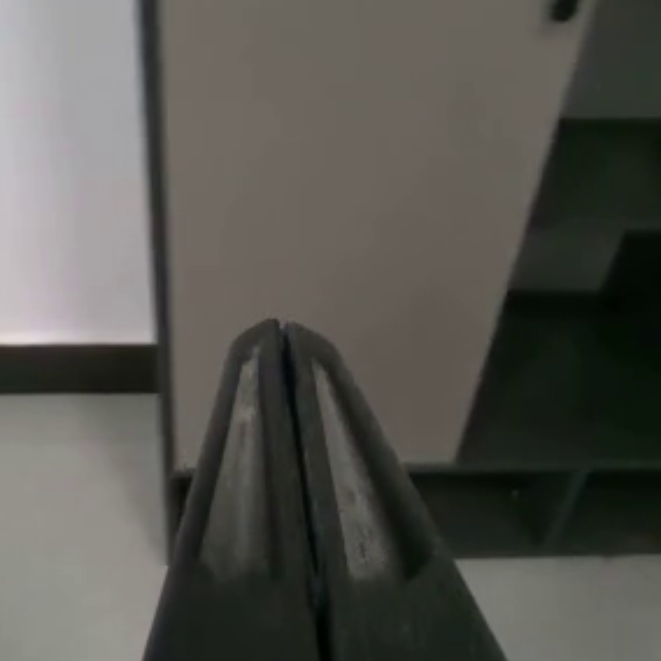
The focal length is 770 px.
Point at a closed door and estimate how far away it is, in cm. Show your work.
Position in the image: (340, 161)
Opposite edges: (166, 209), (529, 209)
Apparent size = 529 − 166 = 363 px
Physical size ≈ 17.8 cm
Distance from the camera = focal length × physical size ÷ apparent size = 770 × 17.8 ÷ 363 = 37.8 cm
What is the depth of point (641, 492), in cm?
61.4
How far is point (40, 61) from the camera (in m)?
0.508
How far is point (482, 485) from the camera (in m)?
0.605
